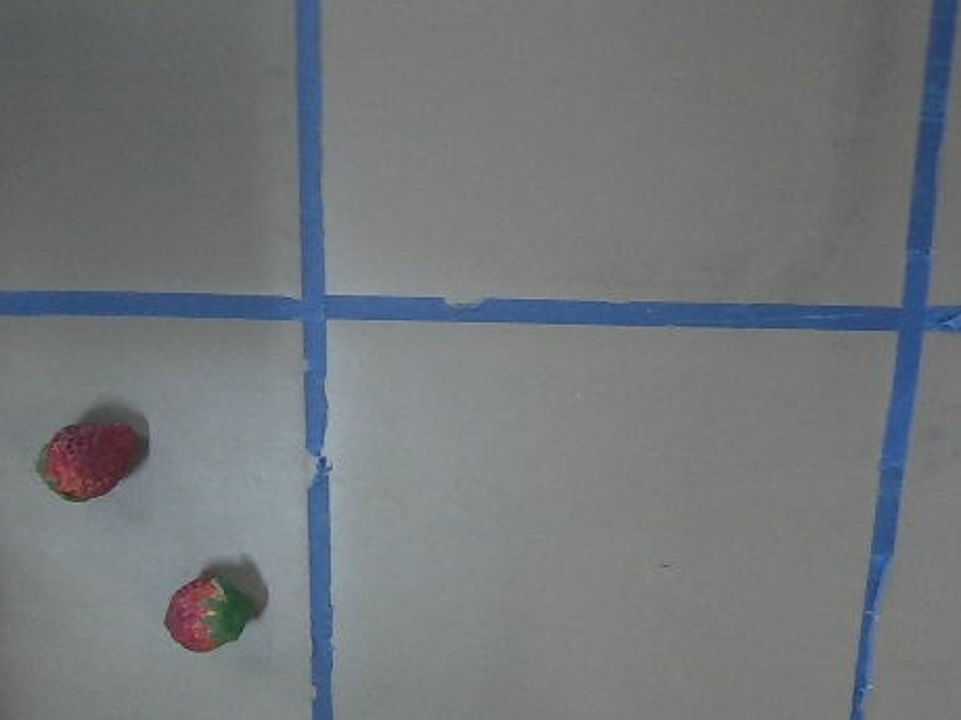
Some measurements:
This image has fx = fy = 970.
For a two-finger grasp, how wide is the strawberry at (84,461) in cm? Number only. 3.7
